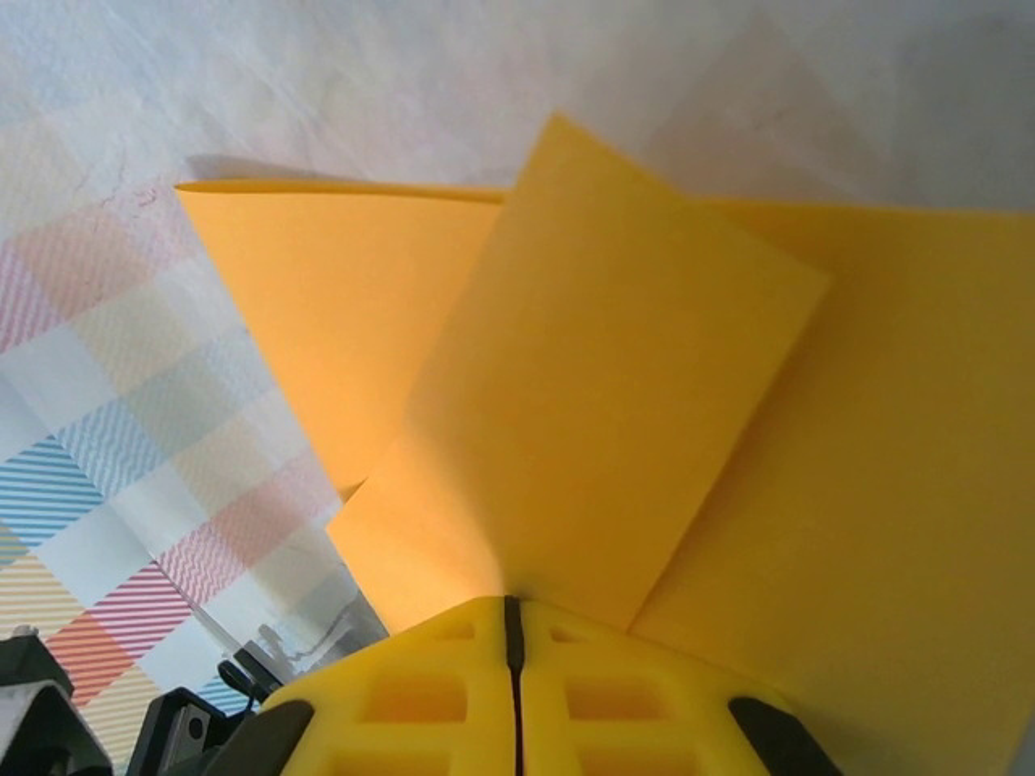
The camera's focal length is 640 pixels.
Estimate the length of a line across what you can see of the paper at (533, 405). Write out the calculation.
True span ≈ 2.9 cm
Edges: (435, 349), (701, 502)
Span in pixels = √((701 − 435)² + (502 − 349)²) = 307 px
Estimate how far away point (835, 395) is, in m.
0.039
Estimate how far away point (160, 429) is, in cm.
20.3
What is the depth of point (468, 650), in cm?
7.3
